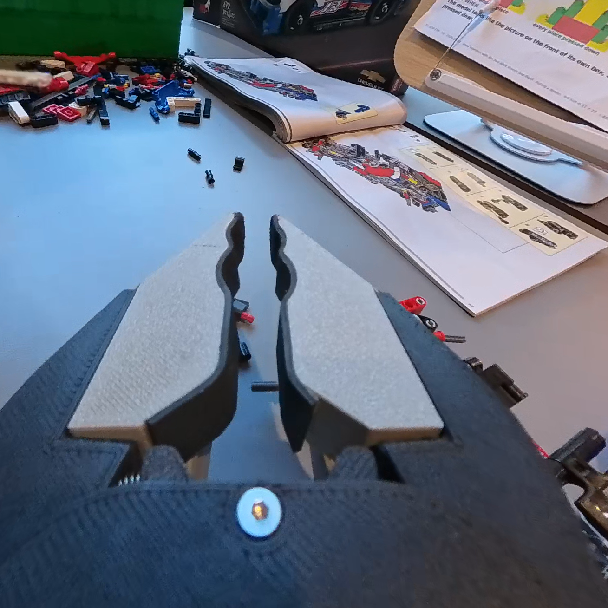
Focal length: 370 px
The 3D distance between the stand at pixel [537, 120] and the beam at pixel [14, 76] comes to 512 millimetres.
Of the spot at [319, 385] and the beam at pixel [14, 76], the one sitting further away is the beam at pixel [14, 76].
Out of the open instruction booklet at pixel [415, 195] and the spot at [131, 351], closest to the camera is the spot at [131, 351].
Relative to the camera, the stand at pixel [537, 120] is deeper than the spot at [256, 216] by 76 millimetres.
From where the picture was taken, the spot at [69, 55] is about 417 millimetres away.
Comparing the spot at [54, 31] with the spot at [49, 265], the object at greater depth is the spot at [54, 31].
